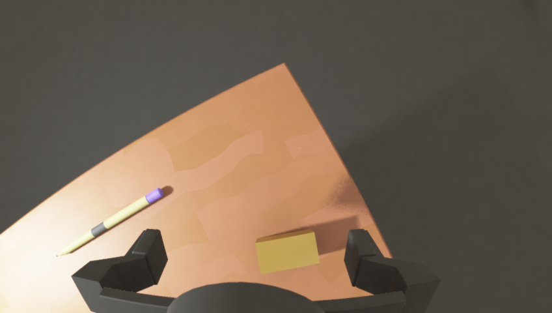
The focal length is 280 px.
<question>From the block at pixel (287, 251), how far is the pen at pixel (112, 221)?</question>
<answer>15.4 cm</answer>
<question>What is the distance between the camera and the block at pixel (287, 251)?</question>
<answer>19.3 cm</answer>
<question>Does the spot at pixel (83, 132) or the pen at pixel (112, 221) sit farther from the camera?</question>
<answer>The spot at pixel (83, 132)</answer>
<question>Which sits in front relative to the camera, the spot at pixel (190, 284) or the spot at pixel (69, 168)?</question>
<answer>The spot at pixel (190, 284)</answer>
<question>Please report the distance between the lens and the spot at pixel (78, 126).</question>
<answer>113.5 cm</answer>
